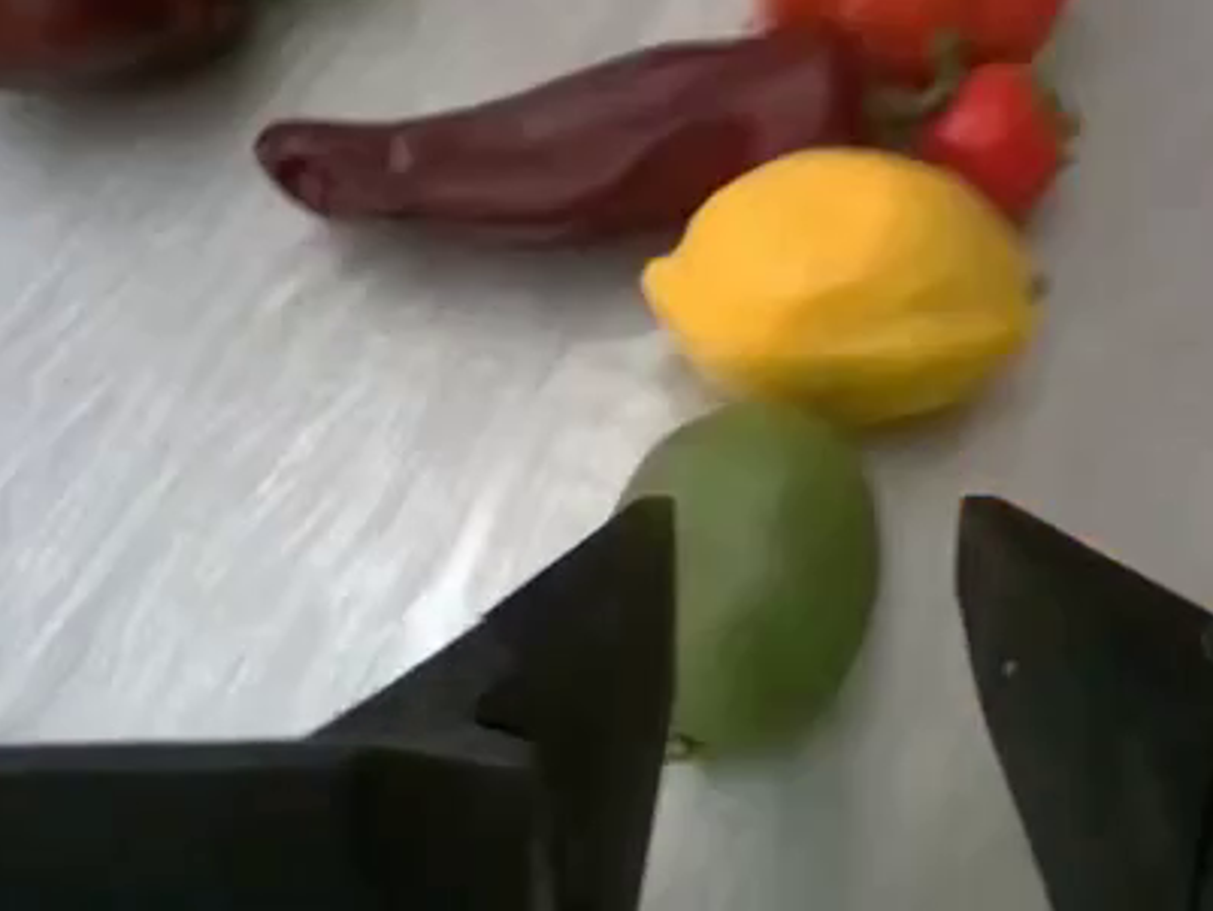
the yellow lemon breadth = 2.3 inches
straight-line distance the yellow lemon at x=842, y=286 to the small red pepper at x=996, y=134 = 2.2 inches
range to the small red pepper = 7.7 inches
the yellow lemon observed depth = 6.6 inches
